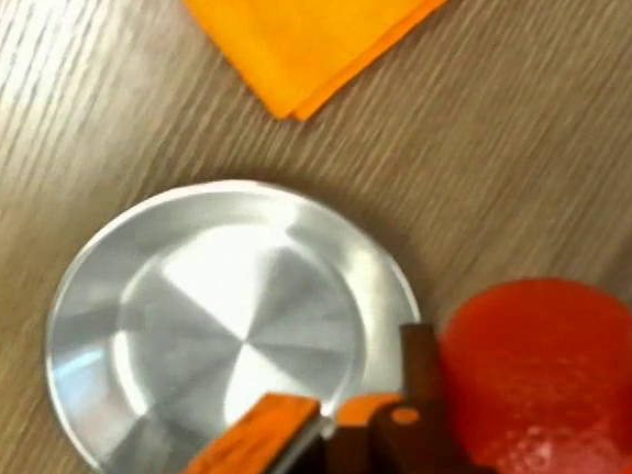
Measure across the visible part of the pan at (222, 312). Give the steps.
Real span ≈ 13.2 cm
Edges: (50, 394), (379, 245)
Span in the image = √((379 − 50)² + (394 − 245)²) = 361 px
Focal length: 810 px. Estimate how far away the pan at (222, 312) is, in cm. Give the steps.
Depth = focal length × real span ÷ span in the image = 810 × 13.2 ÷ 361 = 29.6 cm
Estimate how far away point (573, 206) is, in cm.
31.5
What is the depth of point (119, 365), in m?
0.31
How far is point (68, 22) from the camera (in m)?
0.27
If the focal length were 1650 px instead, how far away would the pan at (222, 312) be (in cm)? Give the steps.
Depth = focal length × real span ÷ span in the image = 1650 × 13.2 ÷ 361 = 60.3 cm
